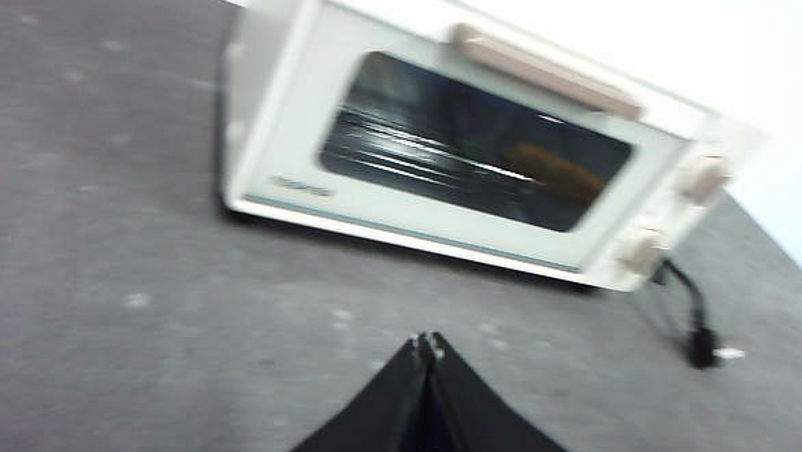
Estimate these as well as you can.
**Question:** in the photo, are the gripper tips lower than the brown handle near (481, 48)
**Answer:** Yes.

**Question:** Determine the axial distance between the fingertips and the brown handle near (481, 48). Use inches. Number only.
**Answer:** 9.4

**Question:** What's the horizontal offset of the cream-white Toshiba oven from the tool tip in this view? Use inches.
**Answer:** right 1.9

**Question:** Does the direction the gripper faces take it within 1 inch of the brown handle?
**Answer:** No.

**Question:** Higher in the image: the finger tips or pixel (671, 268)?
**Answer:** Pixel (671, 268).

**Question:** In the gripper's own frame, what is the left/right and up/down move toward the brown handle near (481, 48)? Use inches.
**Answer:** right 1.1, up 1.8

